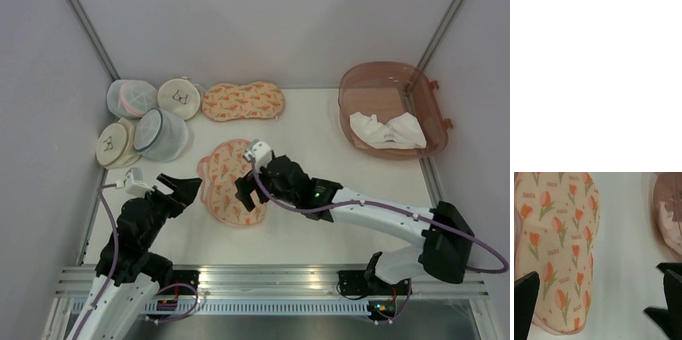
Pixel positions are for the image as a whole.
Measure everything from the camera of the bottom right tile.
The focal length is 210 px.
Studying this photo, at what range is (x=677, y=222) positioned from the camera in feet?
2.658

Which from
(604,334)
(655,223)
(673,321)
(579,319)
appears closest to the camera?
(673,321)

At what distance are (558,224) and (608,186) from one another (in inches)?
10.23

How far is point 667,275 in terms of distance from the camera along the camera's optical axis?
138mm

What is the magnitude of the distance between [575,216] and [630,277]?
0.260 metres

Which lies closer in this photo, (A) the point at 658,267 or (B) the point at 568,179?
(A) the point at 658,267

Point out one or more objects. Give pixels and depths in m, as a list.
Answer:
- bag (556, 231): 0.340 m

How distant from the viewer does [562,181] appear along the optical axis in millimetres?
369

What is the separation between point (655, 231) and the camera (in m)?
0.731

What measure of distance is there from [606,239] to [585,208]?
0.416 feet

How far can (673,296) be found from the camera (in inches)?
5.00

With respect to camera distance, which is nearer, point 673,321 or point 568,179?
point 673,321

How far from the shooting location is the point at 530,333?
32.3 cm

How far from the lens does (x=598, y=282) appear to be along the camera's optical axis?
459 millimetres

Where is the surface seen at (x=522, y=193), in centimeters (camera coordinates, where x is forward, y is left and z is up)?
(30.7, 11.1, 9.2)

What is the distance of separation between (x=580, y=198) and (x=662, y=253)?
0.464m

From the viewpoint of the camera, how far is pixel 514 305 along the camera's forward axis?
0.111m

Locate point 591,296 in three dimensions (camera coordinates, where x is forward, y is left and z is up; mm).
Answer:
(394, 12, -75)
